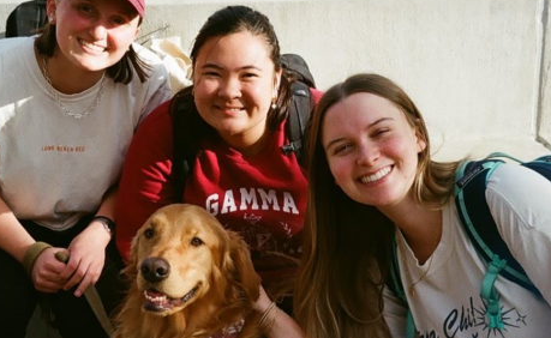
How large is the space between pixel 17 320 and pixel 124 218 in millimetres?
504

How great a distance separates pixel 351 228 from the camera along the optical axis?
2665 millimetres

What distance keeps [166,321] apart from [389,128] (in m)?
0.96

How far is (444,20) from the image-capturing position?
428 cm

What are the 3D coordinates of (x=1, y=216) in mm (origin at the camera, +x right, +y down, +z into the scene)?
(-921, 160, 2887)

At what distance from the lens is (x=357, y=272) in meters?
2.68

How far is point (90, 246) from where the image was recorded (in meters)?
2.86

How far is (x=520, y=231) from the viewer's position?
2163 mm

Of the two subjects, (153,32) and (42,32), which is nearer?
(42,32)

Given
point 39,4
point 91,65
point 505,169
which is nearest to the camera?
point 505,169

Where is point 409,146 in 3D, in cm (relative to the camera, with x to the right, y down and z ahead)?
(37, -6, 238)

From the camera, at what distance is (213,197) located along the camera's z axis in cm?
283

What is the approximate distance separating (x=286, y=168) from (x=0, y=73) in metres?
1.00

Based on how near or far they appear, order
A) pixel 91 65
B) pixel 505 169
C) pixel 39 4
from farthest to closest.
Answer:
pixel 39 4 → pixel 91 65 → pixel 505 169

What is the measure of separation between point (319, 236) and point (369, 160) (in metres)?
0.38

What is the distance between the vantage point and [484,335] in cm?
240

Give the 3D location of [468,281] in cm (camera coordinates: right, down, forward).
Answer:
(52, 30, 238)

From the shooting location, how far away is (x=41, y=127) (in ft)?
9.52

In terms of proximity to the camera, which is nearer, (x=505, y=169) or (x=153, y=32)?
(x=505, y=169)

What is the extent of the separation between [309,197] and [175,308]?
0.51 metres

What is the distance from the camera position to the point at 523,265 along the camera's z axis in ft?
7.24

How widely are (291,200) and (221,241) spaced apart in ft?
1.01

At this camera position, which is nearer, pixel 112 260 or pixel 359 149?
pixel 359 149
